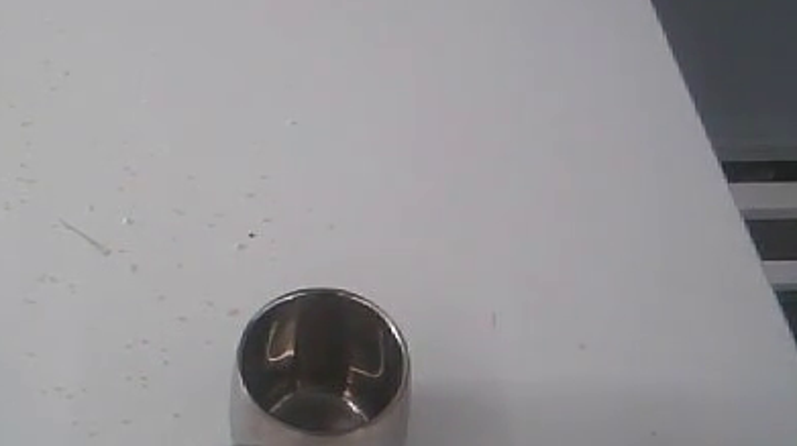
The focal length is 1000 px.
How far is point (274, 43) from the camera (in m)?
0.61
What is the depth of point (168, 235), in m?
0.52
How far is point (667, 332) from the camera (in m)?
0.48
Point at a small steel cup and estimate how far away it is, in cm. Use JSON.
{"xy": [319, 383], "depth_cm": 44.3}
